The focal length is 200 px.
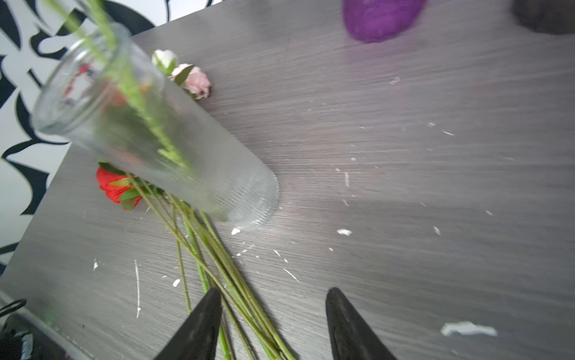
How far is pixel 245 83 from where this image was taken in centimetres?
36.3

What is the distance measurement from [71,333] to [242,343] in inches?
12.10

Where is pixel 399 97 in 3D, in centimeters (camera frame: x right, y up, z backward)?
(15.2, 9.6, -24.5)

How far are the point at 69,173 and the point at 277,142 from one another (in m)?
0.56

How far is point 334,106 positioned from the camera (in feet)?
0.90

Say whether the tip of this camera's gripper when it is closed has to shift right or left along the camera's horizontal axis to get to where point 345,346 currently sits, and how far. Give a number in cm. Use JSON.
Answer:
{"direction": "right", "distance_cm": 2.7}

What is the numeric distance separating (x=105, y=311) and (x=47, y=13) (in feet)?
2.47

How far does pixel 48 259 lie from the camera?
0.41 meters

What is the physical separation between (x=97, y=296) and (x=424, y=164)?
0.49 metres

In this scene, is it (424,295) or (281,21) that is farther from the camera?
(281,21)

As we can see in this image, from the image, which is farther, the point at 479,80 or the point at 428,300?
the point at 479,80

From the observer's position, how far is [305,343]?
0.641 ft

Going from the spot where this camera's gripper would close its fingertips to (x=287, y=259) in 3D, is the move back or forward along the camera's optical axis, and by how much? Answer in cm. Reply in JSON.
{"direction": "forward", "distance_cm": 13.4}

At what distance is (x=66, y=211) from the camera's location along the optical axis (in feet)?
1.46

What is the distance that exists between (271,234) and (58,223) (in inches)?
20.14

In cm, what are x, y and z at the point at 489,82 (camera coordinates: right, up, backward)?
(22.6, 9.8, -21.3)

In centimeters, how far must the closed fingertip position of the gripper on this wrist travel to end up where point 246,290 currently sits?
15.2

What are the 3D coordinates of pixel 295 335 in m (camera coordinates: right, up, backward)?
(0.020, -0.144, -0.201)

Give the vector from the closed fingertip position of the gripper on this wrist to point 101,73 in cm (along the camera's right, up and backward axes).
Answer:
(-8.1, 9.9, -0.1)

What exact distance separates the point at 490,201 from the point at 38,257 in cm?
75.2

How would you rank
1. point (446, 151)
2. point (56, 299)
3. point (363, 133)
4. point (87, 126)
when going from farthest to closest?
1. point (56, 299)
2. point (363, 133)
3. point (446, 151)
4. point (87, 126)

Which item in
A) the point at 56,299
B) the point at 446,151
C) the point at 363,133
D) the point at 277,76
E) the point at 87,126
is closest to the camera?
the point at 87,126

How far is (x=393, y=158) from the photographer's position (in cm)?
22.3

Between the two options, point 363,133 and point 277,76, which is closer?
point 363,133

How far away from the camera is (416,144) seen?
8.62 inches

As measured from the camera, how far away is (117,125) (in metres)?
0.11

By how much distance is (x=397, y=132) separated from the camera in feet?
0.76
